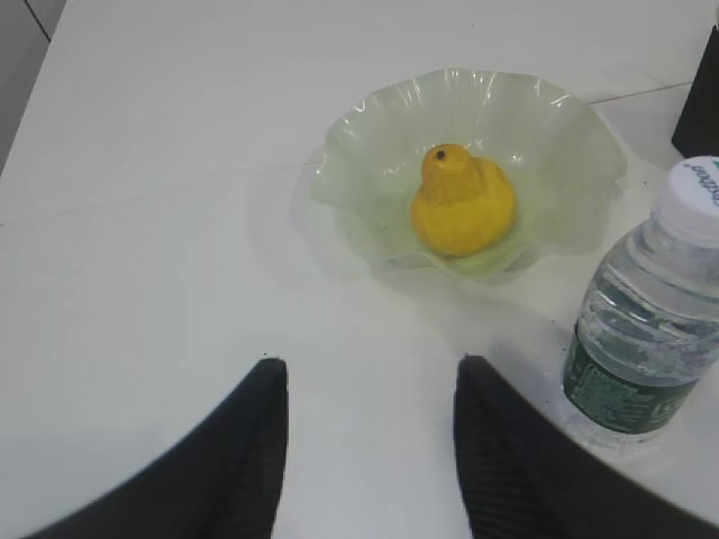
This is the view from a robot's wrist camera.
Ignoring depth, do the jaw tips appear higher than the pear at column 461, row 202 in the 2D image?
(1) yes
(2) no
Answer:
2
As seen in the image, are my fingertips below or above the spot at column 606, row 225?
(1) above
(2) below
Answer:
2
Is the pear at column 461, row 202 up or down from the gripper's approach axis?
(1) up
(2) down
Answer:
2
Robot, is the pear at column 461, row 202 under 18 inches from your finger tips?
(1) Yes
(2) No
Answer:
1
